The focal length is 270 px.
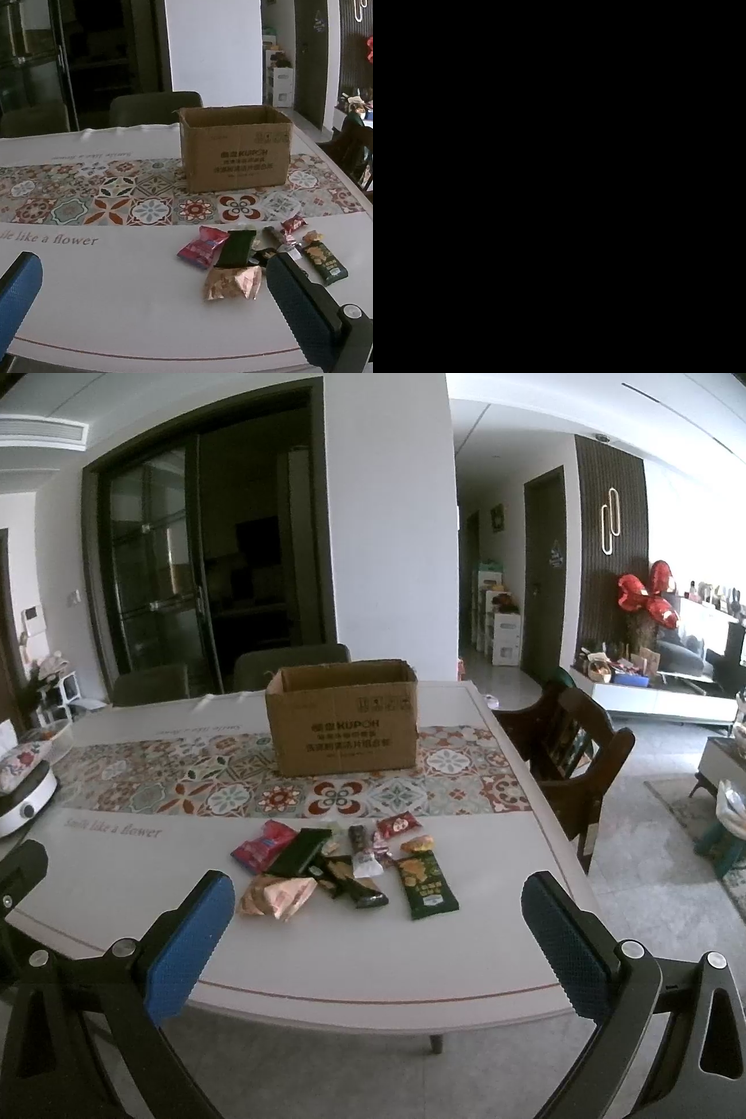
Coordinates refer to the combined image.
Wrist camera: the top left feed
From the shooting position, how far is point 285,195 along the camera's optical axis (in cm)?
56.5

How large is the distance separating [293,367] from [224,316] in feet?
0.395

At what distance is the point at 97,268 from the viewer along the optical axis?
406mm

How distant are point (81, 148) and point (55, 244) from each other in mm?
457

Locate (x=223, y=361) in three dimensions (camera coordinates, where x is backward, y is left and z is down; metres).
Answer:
(-0.274, -0.050, 0.208)

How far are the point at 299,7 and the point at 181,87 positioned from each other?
8.530ft

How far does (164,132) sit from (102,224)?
0.499 metres

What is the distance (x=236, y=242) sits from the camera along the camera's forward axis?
42.7 cm

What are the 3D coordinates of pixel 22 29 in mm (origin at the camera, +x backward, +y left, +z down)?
(-1440, 1141, -1126)

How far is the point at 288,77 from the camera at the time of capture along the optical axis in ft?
11.230

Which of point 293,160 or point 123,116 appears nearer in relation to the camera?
point 293,160

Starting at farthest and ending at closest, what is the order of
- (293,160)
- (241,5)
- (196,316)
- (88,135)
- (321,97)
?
(321,97) → (241,5) → (88,135) → (293,160) → (196,316)

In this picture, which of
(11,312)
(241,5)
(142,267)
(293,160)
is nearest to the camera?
(11,312)

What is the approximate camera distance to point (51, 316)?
0.322 metres

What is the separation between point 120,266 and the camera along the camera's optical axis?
0.412 m

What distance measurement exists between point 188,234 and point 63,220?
25.9 centimetres

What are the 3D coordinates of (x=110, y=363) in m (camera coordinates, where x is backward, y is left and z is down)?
(-0.270, 0.085, 0.216)

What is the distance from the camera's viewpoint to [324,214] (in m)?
0.503

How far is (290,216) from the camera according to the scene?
505 millimetres

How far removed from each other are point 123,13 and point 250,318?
6.107ft

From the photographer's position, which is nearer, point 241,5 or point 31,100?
point 241,5

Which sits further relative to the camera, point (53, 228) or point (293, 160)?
point (293, 160)

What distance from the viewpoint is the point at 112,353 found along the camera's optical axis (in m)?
0.282
